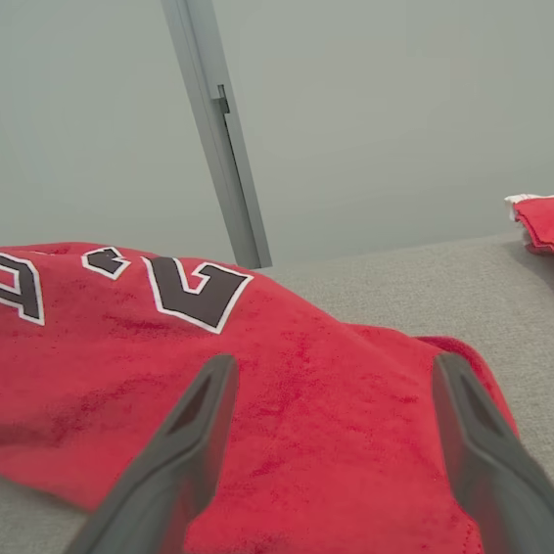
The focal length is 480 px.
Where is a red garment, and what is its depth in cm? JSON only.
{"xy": [26, 349], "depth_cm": 22.1}
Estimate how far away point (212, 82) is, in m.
0.636
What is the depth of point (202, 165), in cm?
69.9
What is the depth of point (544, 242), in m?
0.327
